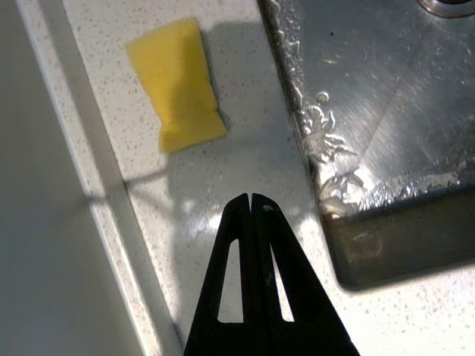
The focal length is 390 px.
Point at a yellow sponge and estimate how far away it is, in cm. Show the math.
Location: (167, 58)
Edges: (158, 28), (197, 143)
Size in pixels = √((197 − 158)² + (143 − 28)²) = 121 px
Actual size ≈ 9.6 cm
Distance from the camera = focal length × actual size / size in pixels = 390 × 9.6 / 121 = 30.9 cm
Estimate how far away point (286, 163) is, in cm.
32.0
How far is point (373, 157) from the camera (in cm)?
51.7
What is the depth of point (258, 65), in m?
0.314
